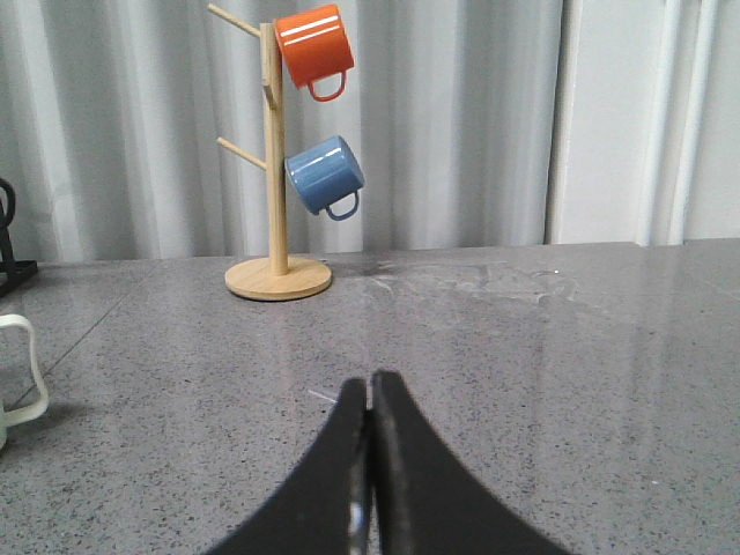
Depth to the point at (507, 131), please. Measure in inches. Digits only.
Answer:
30.5
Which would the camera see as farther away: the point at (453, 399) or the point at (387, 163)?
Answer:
point at (387, 163)
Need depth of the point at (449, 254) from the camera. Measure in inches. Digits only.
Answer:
31.3
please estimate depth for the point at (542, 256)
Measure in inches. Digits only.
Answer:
30.6
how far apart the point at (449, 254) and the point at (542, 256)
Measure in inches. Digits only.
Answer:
5.0
